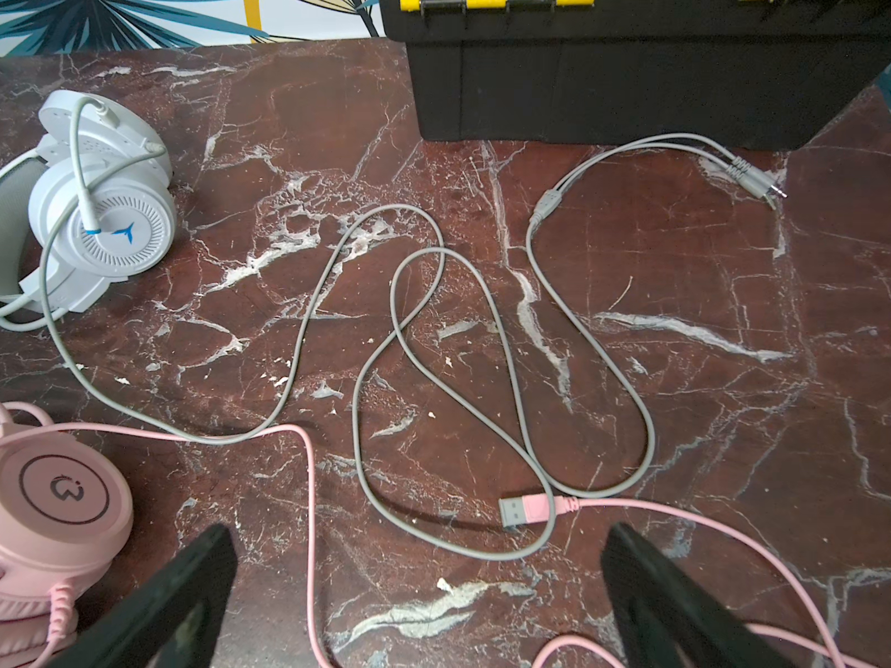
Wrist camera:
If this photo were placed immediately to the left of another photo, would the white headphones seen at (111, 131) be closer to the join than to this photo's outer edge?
no
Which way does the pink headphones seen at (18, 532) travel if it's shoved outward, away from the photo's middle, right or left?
left
